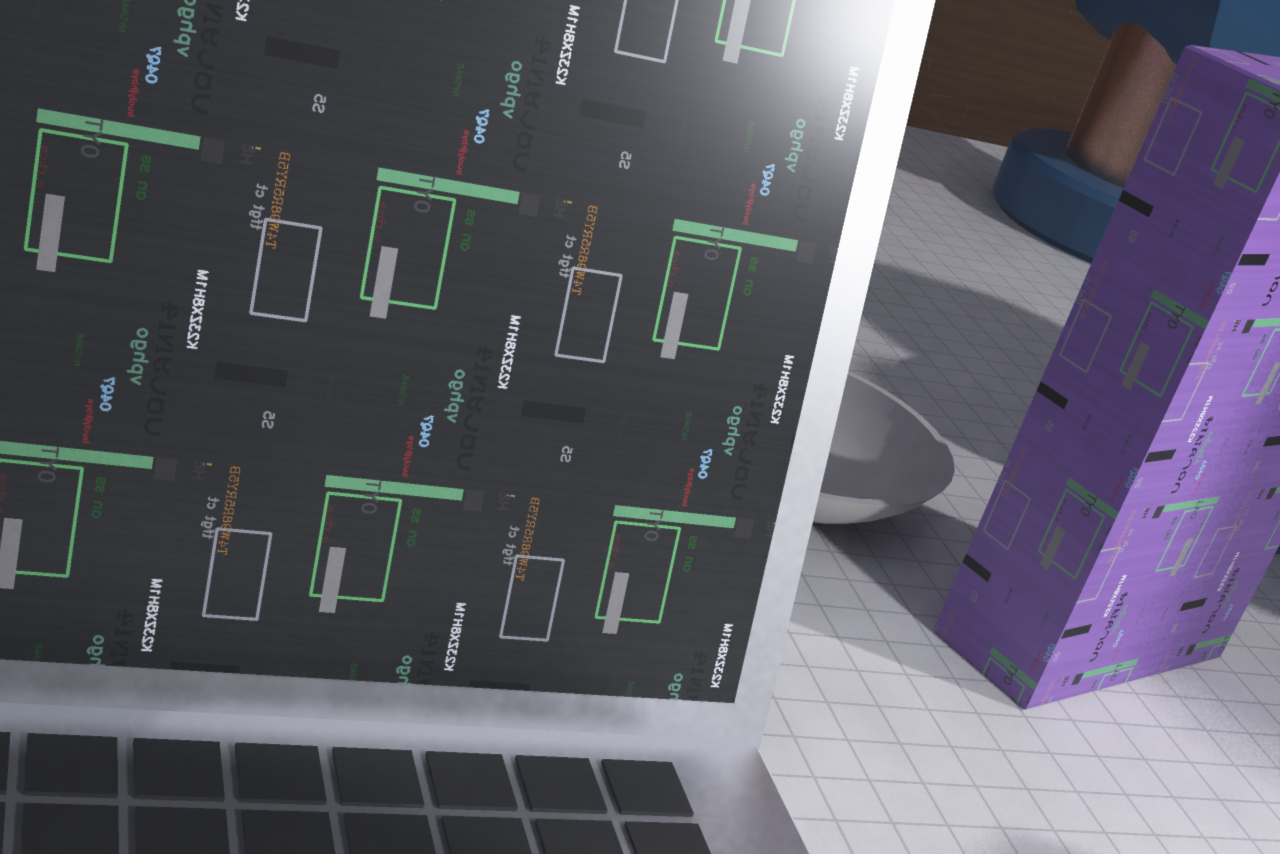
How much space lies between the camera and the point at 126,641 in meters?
0.32

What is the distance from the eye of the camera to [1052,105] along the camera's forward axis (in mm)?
1125

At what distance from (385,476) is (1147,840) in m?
0.21

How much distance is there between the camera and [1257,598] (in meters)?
0.55

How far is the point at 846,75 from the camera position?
0.34m

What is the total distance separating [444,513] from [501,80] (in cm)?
8.6

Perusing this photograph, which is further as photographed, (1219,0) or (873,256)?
(1219,0)

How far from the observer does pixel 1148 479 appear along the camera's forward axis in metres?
0.42

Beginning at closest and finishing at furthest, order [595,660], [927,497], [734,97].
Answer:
[734,97] → [595,660] → [927,497]

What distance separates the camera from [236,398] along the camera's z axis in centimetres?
31.7

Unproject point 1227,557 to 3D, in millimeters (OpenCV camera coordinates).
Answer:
(163, 36, 467)

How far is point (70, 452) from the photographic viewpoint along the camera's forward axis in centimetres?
31.0

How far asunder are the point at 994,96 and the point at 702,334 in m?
0.82

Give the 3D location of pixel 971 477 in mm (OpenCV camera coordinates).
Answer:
(112, 17, 567)

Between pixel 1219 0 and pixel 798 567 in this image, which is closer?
pixel 798 567

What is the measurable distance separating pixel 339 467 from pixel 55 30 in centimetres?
9.5

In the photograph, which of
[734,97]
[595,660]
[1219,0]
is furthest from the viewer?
[1219,0]

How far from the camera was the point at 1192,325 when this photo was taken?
15.64 inches

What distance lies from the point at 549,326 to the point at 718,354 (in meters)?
0.04

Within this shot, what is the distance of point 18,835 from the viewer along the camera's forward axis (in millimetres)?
290

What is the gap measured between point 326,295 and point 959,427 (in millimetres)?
334

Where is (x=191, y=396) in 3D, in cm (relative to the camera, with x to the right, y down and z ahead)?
(-8.4, -0.6, 31.4)
